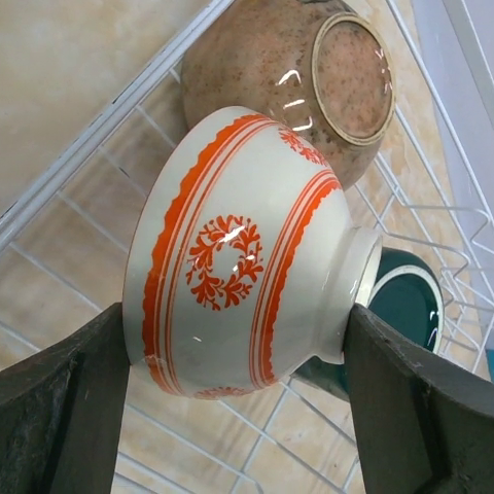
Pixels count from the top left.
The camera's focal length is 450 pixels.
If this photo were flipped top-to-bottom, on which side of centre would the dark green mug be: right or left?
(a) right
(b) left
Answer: a
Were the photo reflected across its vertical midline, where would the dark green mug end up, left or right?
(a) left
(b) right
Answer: a
